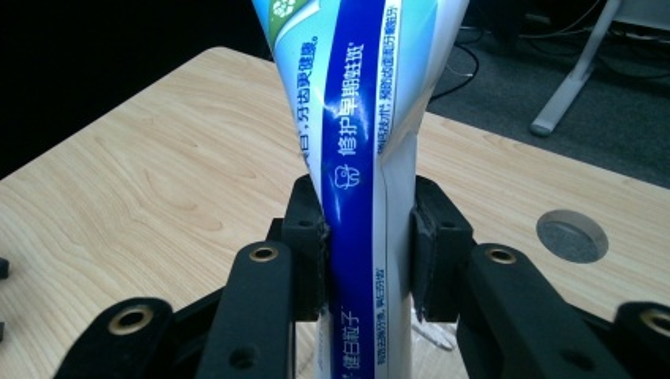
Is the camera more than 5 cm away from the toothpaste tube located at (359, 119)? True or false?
true

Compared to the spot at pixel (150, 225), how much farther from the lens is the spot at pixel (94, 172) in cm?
6.0

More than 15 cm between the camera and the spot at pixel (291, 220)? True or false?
false

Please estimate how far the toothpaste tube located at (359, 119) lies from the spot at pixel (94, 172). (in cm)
42.4

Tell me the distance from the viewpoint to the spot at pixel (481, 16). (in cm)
162.9

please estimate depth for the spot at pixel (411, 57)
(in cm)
7.6

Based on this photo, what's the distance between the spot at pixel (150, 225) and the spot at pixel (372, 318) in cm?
31.6

